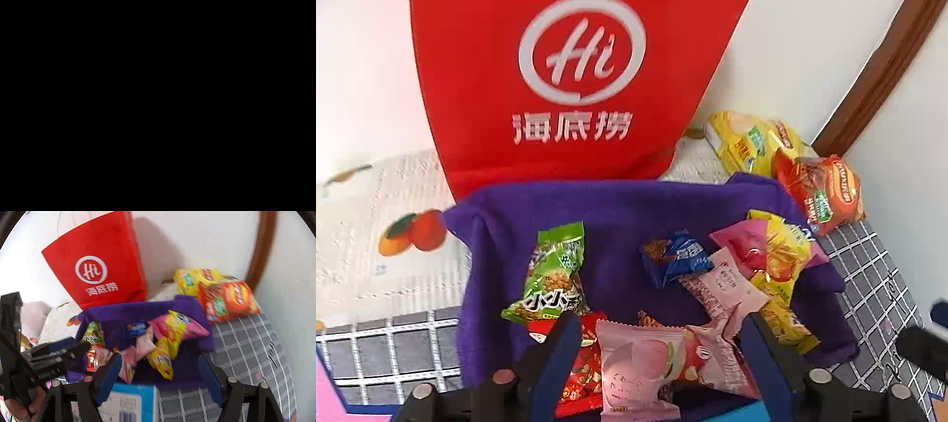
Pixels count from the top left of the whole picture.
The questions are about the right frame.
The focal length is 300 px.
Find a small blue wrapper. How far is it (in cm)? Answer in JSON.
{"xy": [673, 257], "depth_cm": 25.5}
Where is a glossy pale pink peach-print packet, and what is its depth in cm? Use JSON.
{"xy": [634, 375], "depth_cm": 17.6}
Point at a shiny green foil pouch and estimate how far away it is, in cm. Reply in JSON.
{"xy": [553, 277], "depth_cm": 18.5}
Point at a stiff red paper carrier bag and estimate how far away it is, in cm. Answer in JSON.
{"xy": [570, 49], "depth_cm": 15.4}
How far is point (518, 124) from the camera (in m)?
0.19
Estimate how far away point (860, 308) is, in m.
0.32
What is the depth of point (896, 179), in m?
0.48
